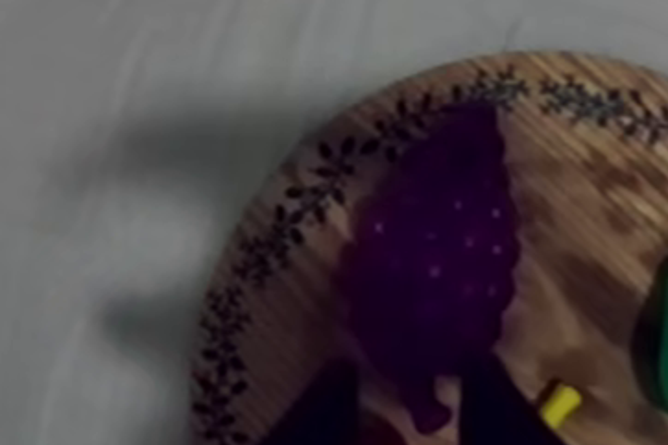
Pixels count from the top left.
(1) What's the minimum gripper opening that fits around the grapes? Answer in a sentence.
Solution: It measures about 2.5 inches.
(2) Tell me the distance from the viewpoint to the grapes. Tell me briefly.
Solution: Estimated at 10.0 inches.
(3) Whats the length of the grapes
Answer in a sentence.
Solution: It's about 3.8 inches long.
